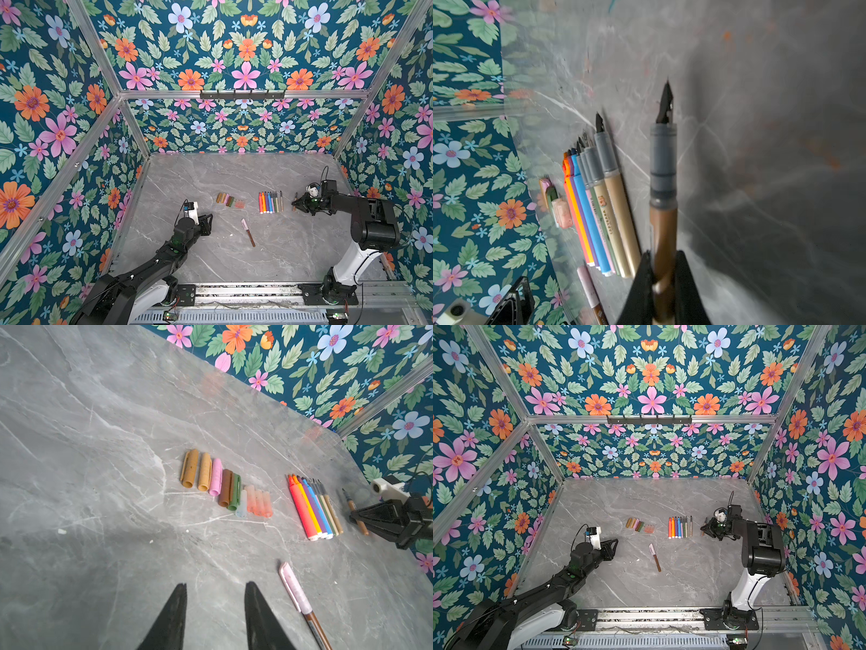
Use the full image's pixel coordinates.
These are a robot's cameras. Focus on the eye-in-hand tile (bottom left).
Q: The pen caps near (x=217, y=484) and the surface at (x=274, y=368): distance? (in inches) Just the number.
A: 18.0
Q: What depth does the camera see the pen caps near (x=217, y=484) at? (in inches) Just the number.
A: 9.6
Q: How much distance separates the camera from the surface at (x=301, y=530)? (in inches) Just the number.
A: 12.1
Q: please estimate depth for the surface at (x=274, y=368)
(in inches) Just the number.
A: 20.7
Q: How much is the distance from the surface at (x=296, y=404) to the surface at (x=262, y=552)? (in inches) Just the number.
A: 22.5
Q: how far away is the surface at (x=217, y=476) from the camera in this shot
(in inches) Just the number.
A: 9.9
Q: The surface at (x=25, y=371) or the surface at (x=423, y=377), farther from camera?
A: surface at (x=423, y=377)
